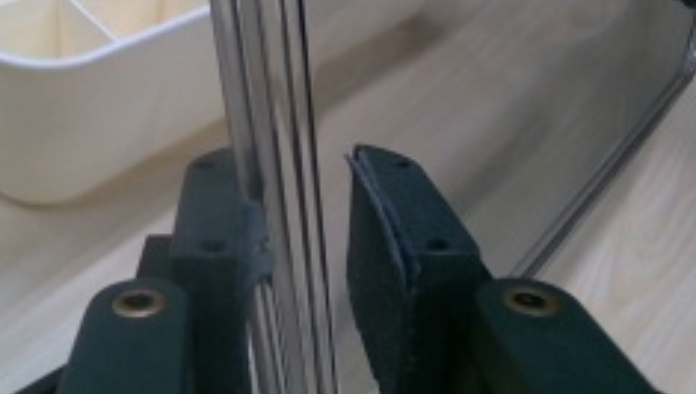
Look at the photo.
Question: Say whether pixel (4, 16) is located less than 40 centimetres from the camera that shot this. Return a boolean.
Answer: True

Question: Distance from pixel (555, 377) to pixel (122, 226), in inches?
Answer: About 7.8 inches.

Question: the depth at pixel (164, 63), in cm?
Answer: Roughly 20.8 centimetres from the viewpoint.

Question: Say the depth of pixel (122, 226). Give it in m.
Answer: That's 0.233 metres.

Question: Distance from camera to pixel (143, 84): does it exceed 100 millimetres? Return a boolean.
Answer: True

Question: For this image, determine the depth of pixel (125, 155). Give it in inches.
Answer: Pixel (125, 155) sits about 9.3 inches away.

